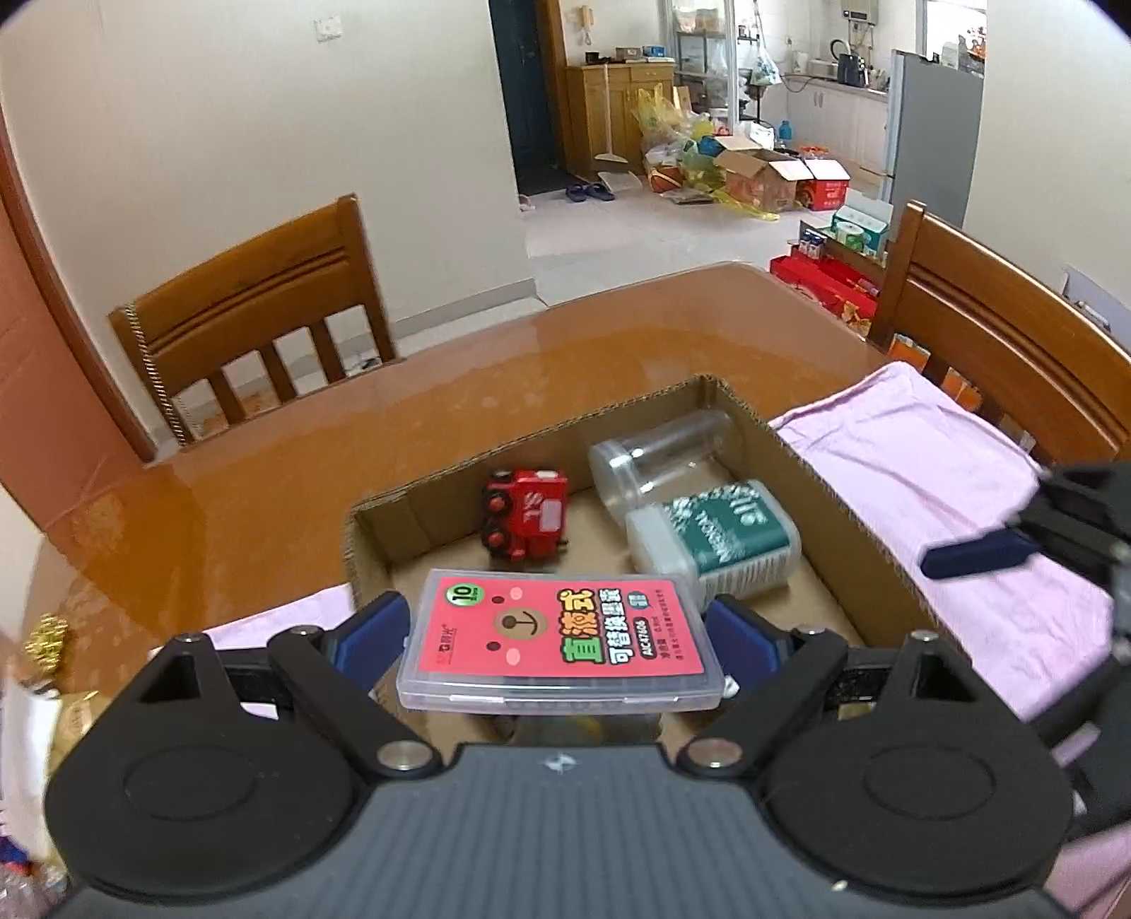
Operator: Where is the pink label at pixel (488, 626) located with respect to the camera? Answer as x, y, z in centimetres, with axes x right, y down, z forward.
Robot: (-1.9, 4.0, 13.7)
Operator: Measured from the camera, what are the coordinates of the red toy train along x right, y down, z forward? Please use centimetres.
Robot: (-2.0, 1.5, 29.8)
